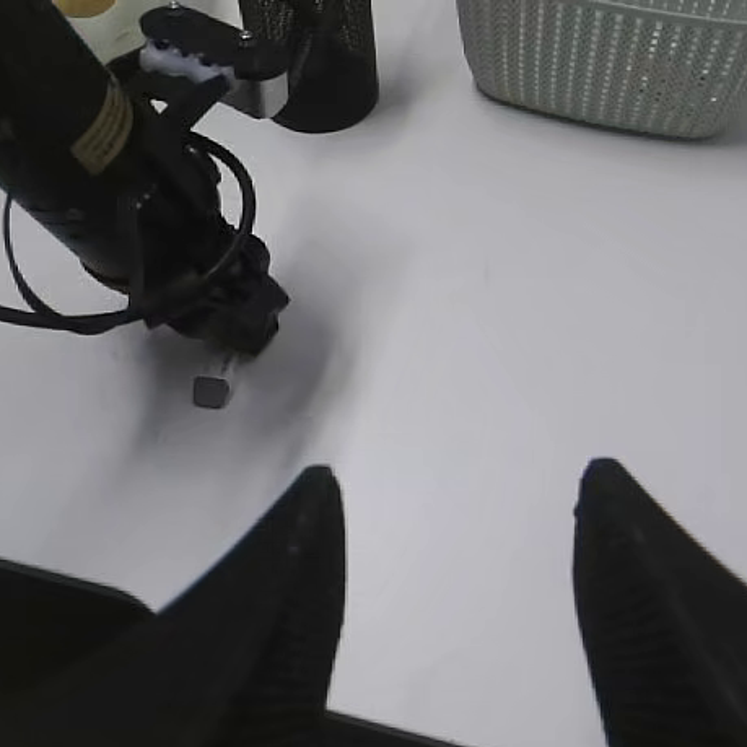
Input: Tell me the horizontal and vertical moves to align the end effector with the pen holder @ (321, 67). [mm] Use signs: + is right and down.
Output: (-74, -36)
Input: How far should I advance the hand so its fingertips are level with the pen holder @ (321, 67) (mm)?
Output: 391
